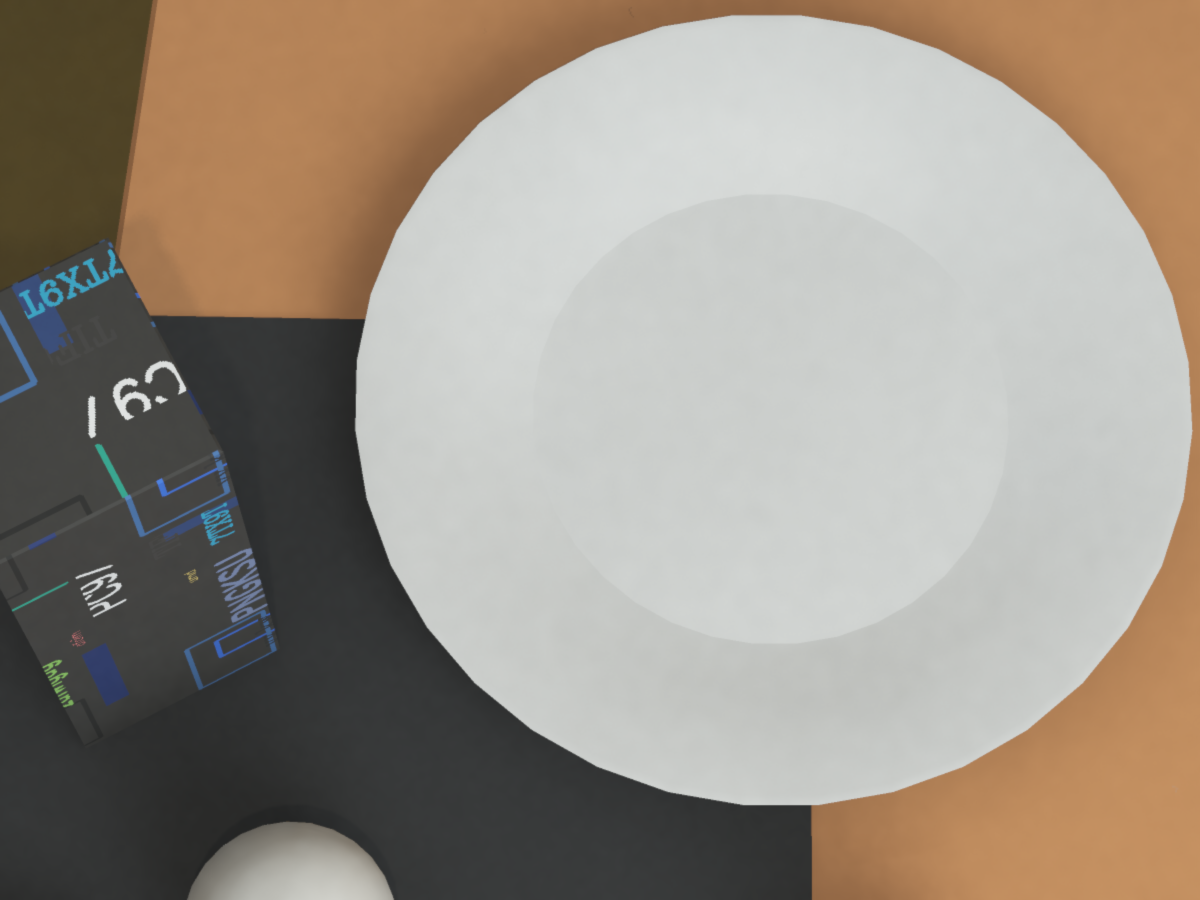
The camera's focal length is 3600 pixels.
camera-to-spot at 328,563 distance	1144 mm
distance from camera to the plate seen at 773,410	1157 mm
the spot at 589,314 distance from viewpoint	1167 mm
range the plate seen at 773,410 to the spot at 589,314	68 mm
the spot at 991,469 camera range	1151 mm
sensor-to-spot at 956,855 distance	1117 mm
